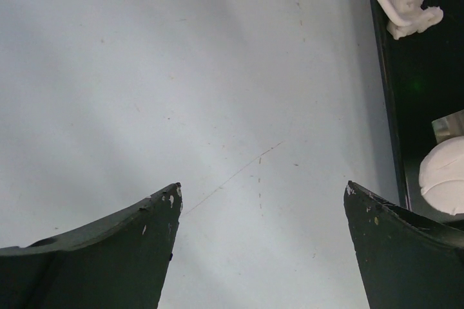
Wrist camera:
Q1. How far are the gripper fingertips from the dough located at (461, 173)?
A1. From the end effector fingertips to the dough located at (461, 173) it is 166mm.

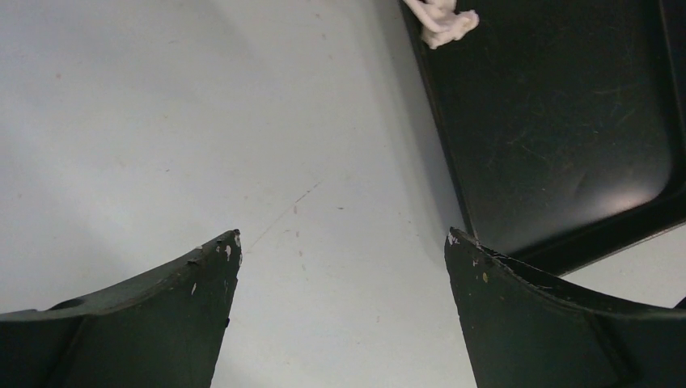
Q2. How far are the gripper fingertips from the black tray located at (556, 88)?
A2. From the end effector fingertips to the black tray it is 246mm.

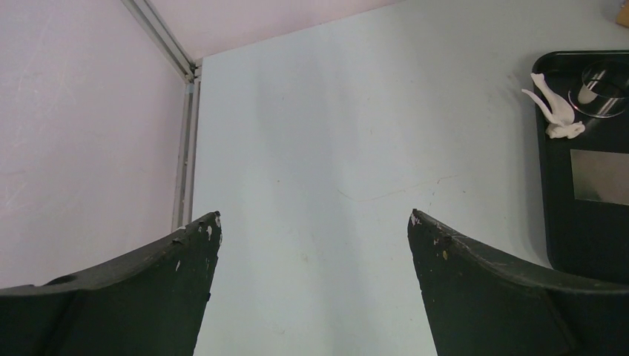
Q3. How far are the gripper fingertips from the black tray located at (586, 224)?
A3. From the end effector fingertips to the black tray it is 388mm.

